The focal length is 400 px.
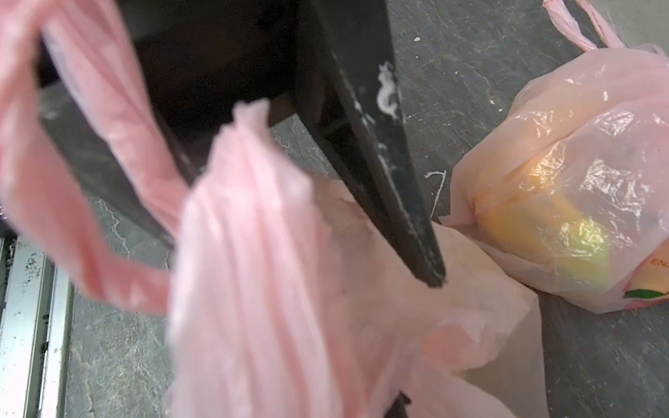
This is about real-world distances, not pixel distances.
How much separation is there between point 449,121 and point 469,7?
224 mm

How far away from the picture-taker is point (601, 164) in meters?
0.251

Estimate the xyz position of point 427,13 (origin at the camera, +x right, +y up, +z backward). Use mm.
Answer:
(131, 256, -529)

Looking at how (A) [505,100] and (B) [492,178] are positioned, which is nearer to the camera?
(B) [492,178]

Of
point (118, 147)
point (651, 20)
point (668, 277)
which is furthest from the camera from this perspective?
point (651, 20)

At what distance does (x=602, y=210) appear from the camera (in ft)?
0.817

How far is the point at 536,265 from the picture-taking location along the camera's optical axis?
0.280 m

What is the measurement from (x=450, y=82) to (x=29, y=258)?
1.422ft

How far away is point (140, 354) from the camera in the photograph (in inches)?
12.18

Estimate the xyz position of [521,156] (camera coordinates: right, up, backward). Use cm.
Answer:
(14.4, 3.8, -28.8)

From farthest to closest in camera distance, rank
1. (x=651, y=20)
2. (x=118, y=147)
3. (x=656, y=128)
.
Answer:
(x=651, y=20)
(x=656, y=128)
(x=118, y=147)

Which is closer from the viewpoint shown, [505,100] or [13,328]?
[13,328]

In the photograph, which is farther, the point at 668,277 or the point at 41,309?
the point at 41,309

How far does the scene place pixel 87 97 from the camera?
0.070 m

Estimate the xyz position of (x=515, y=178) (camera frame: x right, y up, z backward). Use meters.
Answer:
(0.141, 0.022, -0.292)

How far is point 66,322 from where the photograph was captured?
0.320 meters

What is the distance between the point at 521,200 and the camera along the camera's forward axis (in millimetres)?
289

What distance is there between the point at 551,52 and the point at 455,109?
0.199 m

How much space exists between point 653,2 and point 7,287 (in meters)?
0.806

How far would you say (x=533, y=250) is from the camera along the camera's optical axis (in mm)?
285

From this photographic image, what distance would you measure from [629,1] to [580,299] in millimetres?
534

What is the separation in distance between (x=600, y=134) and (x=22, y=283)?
432mm

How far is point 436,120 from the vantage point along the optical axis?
1.423ft
